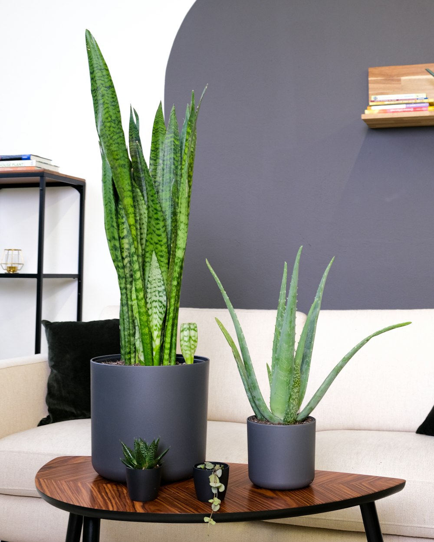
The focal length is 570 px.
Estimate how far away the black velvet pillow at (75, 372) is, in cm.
204.1
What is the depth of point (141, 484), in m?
0.972
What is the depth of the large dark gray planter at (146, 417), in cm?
107.2
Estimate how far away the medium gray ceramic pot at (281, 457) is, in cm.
102.8
